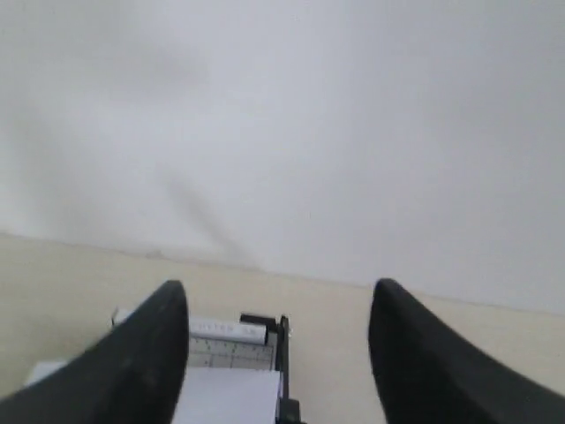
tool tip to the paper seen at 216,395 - 32.4 cm.
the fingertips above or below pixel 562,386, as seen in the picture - Above.
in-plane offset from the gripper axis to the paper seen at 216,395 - Left: 5.6 cm / down: 24.1 cm.
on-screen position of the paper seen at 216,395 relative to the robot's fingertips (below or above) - Below.
